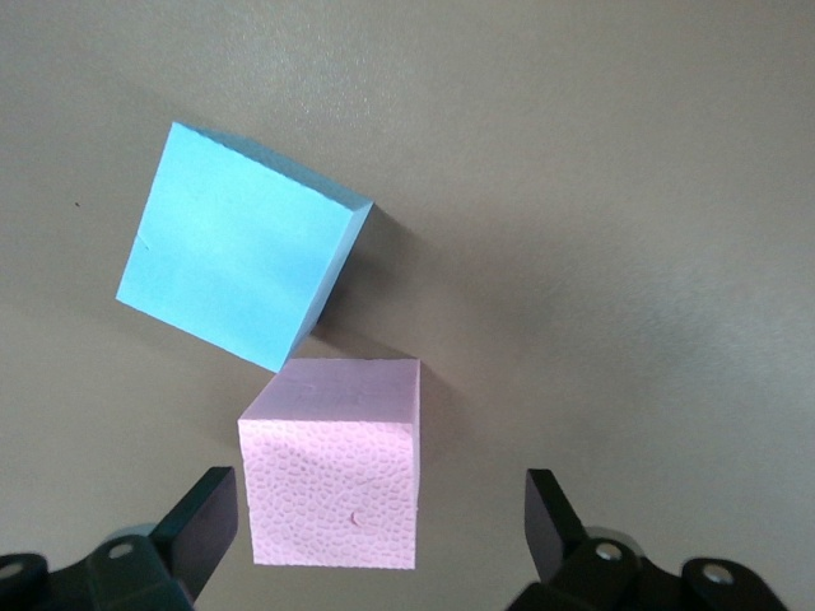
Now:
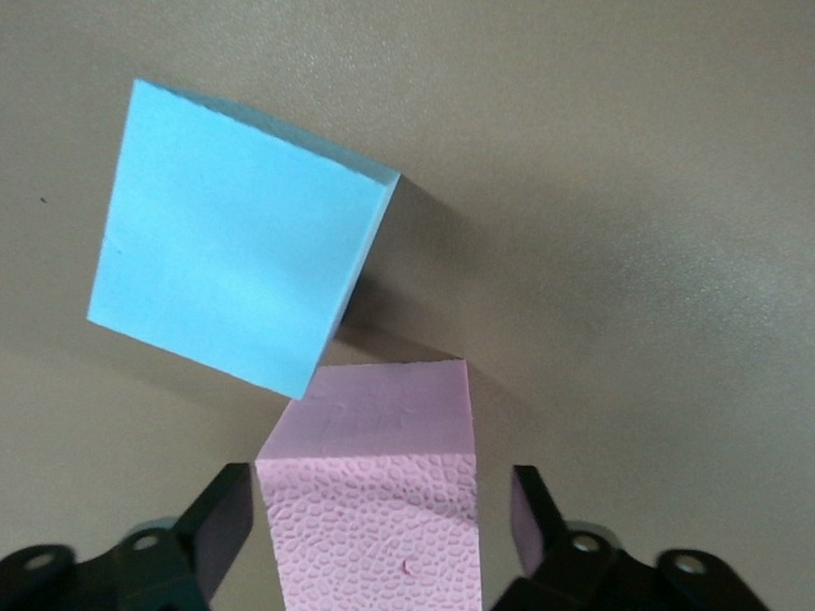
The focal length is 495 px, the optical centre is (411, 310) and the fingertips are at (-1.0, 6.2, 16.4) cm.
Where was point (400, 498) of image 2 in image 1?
[352, 458]
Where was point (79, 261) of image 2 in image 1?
[102, 256]
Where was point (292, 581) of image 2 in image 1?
[260, 526]
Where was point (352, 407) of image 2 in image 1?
[320, 388]
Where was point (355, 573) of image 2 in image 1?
[312, 521]
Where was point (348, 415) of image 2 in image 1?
[316, 393]
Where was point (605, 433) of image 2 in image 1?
[534, 429]
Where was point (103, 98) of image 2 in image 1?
[137, 127]
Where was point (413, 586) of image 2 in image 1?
[359, 535]
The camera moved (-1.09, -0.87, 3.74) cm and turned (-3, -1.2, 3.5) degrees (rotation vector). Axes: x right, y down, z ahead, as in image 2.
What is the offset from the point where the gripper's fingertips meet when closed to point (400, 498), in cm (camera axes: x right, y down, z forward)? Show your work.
In image 1: (352, 458)
Lens distortion: small
Corrected for the turn = (352, 458) rotated by (3, 1.2, -3.5) degrees = (371, 433)
Shift in y = 433 - 498 = -65 px
Pixels from centre = 433 - 310 = 123 px
Depth = (focal length * move down - pixels from centre * move ahead) / shift = (495 * (-0.87) - 123 * 3.74) / (-65) = (-430.65 - 460.02) / (-65) = -890.67 / (-65) = 13.7 cm
Right of the camera = (x - centre x) * depth / focal length = (400 - 411) * 13.7 / 495 = -0.3 cm
Down from the camera = (y - centre y) * depth / focal length = (498 - 310) * 13.7 / 495 = 5.2 cm
From the fingertips = (right, down, depth) - fingertips = (-0.3, 5.2, 13.7) - (-1.0, 6.2, 16.4) = (0.7, -1.0, -2.7) cm
Between the fingers? maybe
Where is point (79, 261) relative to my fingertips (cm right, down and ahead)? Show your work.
In image 1: (102, 256)
Lens distortion: small
Corrected for the turn = (102, 256) rotated by (3, 1.2, -3.5) degrees = (111, 249)
Shift in x = 111 - 79 = 32 px
Pixels from centre = 111 - 411 = -300 px
Depth = (focal length * move right - pixels from centre * move ahead) / shift = (495 * (-1.09) - (-300) * 3.74) / 32 = (-539.55 - (-1122)) / 32 = 582.45 / 32 = 18.2 cm
Right of the camera: about -12.4 cm
Down from the camera: about -1.8 cm
From the fingertips = (right, down, depth) - fingertips = (-12.4, -1.8, 18.2) - (-1.0, 6.2, 16.4) = (-11.4, -8.0, 1.8) cm
Between the fingers? no
